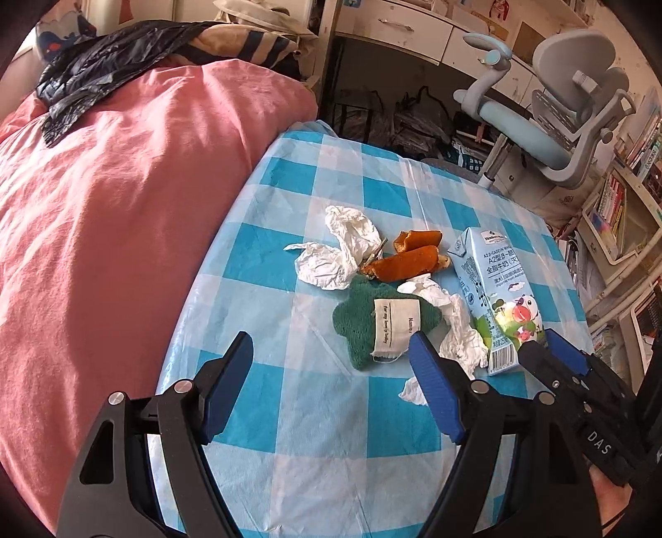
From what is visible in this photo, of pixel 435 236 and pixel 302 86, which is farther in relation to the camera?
pixel 302 86

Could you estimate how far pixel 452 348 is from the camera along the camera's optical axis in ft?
0.567

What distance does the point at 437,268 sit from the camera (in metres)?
0.209

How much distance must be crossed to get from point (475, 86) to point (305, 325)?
708mm

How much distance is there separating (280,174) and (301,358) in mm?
192

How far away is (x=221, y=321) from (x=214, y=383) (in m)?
0.091

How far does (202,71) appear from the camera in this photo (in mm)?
291

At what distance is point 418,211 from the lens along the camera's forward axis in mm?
270

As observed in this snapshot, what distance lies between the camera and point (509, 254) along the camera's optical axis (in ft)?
0.576

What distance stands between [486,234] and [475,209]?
14.6 cm

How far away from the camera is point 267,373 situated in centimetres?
14.4

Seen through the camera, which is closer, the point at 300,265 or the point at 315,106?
the point at 300,265

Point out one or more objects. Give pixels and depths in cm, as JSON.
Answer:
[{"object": "white cloth label", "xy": [383, 325], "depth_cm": 15.2}, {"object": "pink-covered bed", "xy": [124, 228], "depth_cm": 14.2}]

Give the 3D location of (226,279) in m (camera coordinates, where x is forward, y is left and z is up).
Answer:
(0.175, 0.075, -0.008)

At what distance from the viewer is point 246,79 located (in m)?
0.320

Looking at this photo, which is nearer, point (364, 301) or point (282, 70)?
point (364, 301)

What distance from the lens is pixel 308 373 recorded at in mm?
150

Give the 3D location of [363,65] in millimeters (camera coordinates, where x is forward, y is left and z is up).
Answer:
(1088, -193, 1148)
